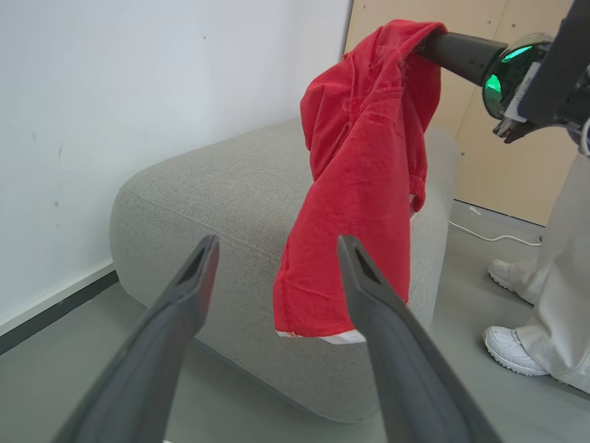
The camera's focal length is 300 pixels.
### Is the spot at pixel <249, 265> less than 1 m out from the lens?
yes

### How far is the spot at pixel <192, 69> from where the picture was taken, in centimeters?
72.1 cm

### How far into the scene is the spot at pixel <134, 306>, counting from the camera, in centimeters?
66.1 cm

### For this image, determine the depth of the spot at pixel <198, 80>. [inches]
29.5 in

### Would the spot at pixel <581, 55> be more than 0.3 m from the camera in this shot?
no

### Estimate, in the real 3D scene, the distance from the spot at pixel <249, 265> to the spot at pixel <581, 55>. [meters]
0.368 m

